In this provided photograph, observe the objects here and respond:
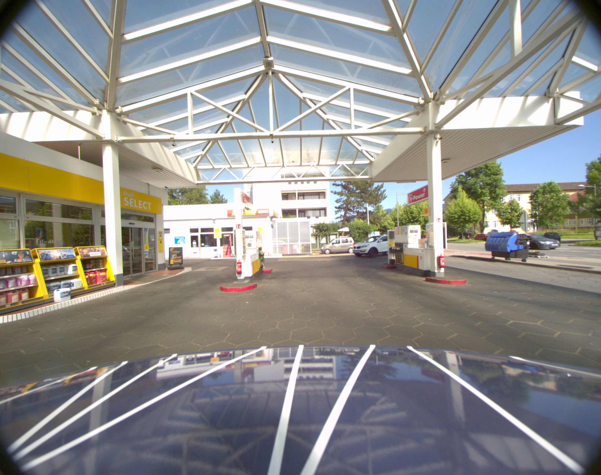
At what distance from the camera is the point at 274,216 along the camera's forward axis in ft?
61.9

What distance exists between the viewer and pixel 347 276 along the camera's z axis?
9.06m

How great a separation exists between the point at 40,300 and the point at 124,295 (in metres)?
1.95

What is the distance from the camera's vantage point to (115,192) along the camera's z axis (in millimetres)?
7157

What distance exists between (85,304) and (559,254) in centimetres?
2755

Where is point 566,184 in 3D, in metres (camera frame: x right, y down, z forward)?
(78.28, -16.23, 62.37)

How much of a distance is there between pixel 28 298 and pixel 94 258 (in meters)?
1.71

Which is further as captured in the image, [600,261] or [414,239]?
[600,261]

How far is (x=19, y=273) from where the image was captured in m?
5.00

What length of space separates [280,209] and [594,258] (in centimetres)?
2860

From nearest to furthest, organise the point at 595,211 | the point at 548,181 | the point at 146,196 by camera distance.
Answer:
1. the point at 146,196
2. the point at 595,211
3. the point at 548,181

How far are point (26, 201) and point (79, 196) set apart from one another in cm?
117

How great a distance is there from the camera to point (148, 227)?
32.8ft

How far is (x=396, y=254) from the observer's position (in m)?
9.49

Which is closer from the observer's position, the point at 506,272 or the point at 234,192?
the point at 234,192

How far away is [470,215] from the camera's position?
32355 millimetres

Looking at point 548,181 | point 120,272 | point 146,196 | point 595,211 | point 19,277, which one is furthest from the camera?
point 548,181

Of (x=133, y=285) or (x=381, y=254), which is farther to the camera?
(x=381, y=254)

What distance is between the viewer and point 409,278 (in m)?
8.16

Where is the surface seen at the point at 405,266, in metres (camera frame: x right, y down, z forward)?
(4.35, 1.12, 8.82)

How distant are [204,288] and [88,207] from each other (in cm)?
456

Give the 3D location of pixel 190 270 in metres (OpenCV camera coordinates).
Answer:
(-6.16, 1.68, 11.69)

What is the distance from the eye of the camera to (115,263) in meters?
7.12
